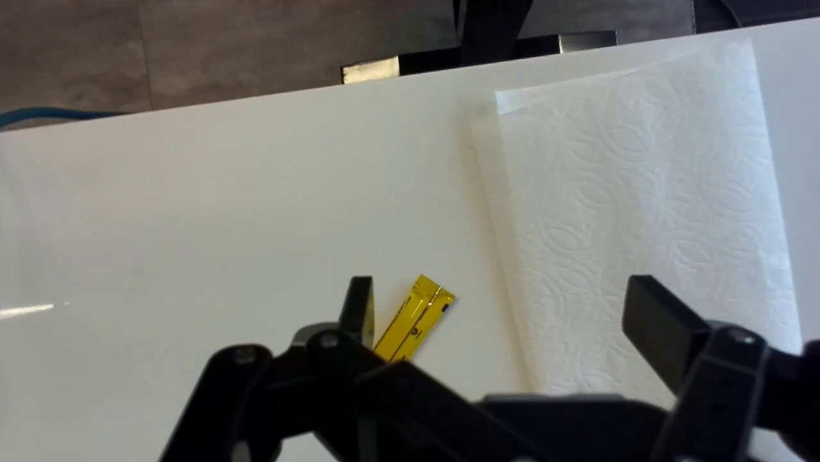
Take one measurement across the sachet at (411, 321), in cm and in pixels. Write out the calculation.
Actual size ≈ 2.6 cm
Edge pixels: (397, 312), (429, 333)
Apparent size = √((429 − 397)² + (333 − 312)²) = 38 px
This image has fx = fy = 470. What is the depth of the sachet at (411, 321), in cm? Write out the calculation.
Distance = focal length × actual size ÷ apparent size = 470 × 2.6 ÷ 38 = 32.2 cm
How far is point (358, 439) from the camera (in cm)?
9.9
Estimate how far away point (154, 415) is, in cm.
34.7
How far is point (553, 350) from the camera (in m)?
0.323
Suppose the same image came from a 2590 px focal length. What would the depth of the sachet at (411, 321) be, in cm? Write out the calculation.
Distance = focal length × actual size ÷ apparent size = 2590 × 2.6 ÷ 38 = 177.2 cm
